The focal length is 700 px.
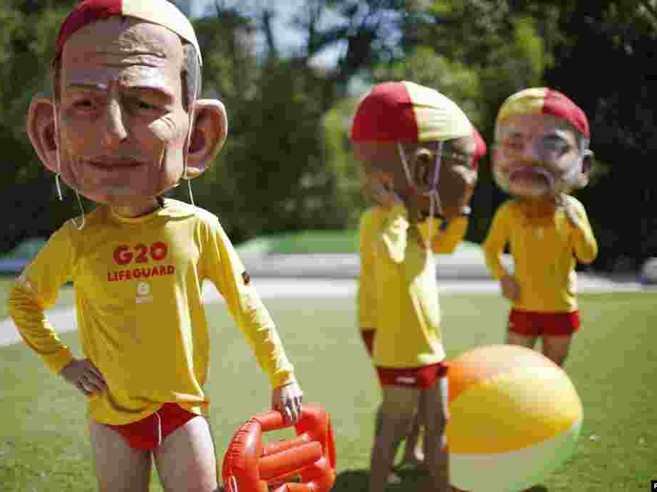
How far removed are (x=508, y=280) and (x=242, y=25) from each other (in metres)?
17.7

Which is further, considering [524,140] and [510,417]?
[524,140]

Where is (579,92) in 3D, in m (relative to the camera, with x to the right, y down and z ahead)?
(6.23, -3.81, 17.45)

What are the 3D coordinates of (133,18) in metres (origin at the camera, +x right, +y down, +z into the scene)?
(-0.70, -0.82, 2.50)

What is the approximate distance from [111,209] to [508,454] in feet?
6.12

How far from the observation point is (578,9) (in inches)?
630

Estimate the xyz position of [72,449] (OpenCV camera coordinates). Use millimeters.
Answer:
(-1719, 1369, 4648)

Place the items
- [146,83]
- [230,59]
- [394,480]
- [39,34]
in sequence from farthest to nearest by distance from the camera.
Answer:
[230,59], [39,34], [394,480], [146,83]

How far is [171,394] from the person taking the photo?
101 inches

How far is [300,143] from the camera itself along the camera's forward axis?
20.7 meters

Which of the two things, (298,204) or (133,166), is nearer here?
(133,166)

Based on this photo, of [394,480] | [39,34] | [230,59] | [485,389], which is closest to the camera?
[485,389]

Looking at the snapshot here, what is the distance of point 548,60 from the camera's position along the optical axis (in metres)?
21.0

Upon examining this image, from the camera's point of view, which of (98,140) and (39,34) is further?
(39,34)

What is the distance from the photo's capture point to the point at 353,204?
21.0 meters

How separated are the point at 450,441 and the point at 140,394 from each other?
131 cm

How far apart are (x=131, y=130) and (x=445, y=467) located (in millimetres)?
2328

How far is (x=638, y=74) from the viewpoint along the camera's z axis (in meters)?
16.6

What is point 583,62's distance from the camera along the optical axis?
17277mm

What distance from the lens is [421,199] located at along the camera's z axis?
3707 mm

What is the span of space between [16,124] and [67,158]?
1600 centimetres

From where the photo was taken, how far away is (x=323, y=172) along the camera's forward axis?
821 inches

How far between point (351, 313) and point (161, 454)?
27.5 ft
